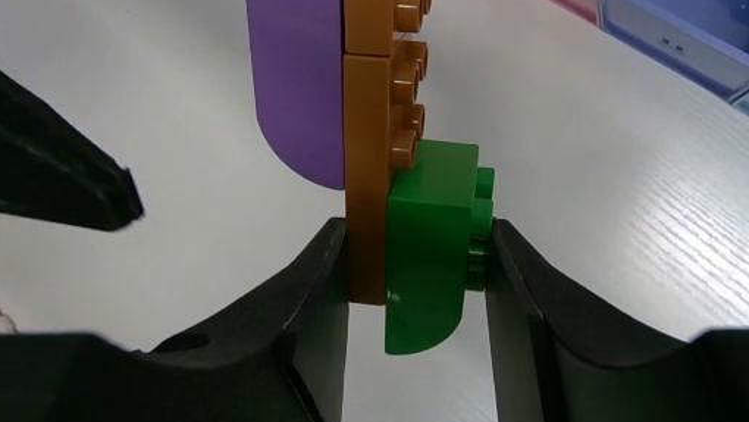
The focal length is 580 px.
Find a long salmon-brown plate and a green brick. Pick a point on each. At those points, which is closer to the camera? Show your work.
Long salmon-brown plate: at (373, 6), depth ~ 10.8 cm
Green brick: at (428, 243), depth ~ 13.0 cm
Compare the depths: 10.8 < 13.0
Answer: long salmon-brown plate
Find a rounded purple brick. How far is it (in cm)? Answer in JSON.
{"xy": [295, 50], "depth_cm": 11.4}
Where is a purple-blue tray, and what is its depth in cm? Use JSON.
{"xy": [670, 22], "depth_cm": 22.4}
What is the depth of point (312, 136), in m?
0.123
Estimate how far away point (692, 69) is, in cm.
27.9
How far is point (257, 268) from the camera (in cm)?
35.3
